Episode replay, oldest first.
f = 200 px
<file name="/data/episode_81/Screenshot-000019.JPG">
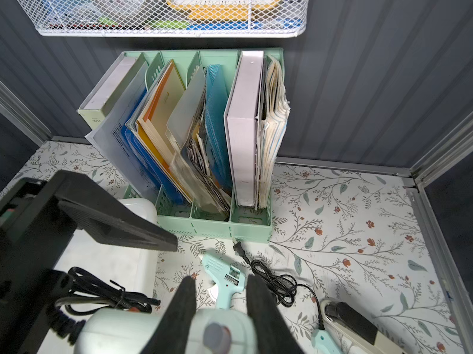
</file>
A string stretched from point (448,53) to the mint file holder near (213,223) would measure 50.0 cm.
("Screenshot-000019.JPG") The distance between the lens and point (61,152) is 63.3 cm.
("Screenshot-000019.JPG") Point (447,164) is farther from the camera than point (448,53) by 13.5 cm.
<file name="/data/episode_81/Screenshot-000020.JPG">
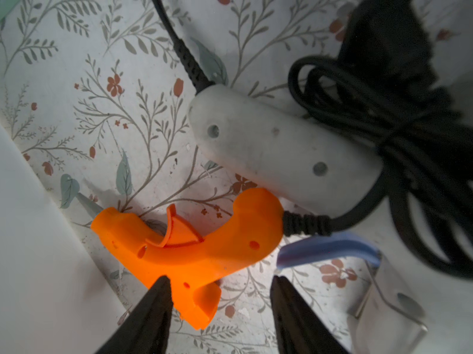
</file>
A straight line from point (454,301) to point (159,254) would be 13.7 cm long.
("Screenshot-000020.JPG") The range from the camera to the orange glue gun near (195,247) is 11.5 cm.
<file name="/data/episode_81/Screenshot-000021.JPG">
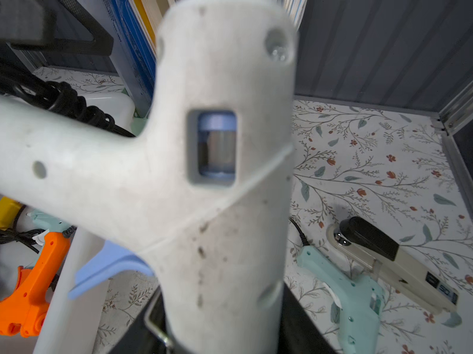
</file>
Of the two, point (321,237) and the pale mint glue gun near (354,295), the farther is point (321,237).
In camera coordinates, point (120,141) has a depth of 5.9 cm.
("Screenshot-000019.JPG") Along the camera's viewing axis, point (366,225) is 47.7 cm out.
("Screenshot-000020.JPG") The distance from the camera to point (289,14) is 10.1 cm.
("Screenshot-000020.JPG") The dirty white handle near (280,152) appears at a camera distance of 8.9 cm.
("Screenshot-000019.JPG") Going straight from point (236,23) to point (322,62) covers 21.4 cm.
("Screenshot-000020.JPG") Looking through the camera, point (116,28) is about 12.1 cm away.
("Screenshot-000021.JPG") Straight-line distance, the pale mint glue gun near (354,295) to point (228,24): 33.2 cm.
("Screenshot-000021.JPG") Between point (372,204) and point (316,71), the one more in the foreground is point (372,204).
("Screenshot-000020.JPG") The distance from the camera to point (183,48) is 10.9 cm.
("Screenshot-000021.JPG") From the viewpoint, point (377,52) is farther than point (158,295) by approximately 36.4 cm.
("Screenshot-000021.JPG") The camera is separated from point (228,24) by 4.5 cm.
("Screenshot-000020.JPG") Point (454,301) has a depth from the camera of 7.9 cm.
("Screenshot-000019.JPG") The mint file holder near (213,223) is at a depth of 40.2 cm.
